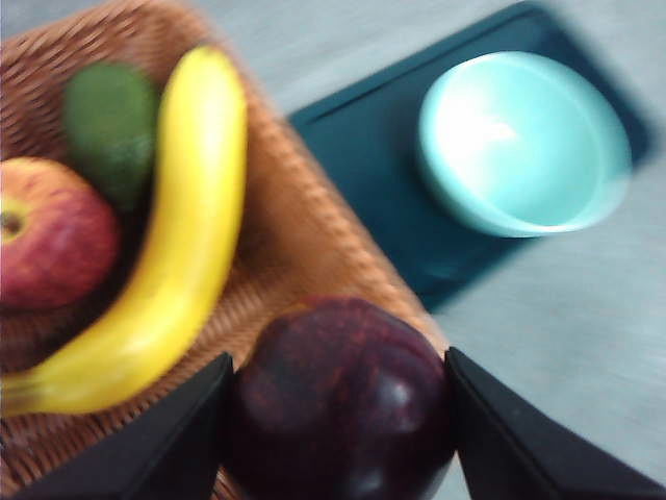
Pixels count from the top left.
(1) Kindly provide the distance between the surface at column 87, row 68 and the tray @ column 369, row 141. Give it in metres. Return JSON.
Solution: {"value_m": 0.177}
(2) How much distance separates the camera from the banana @ column 172, row 240 in metres? Return JSON.
Solution: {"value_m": 0.238}
(3) Which has the larger depth value, the bowl @ column 526, row 141 or the basket @ column 303, row 230? Return JSON.
Solution: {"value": "bowl"}
(4) please estimate depth for the plum @ column 338, row 400
Give it in metres. Return JSON.
Solution: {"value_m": 0.095}
(5) From the camera's viewpoint, is the surface at column 483, row 177 closer in than the green fruit @ column 109, row 125? Return JSON.
Solution: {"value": false}
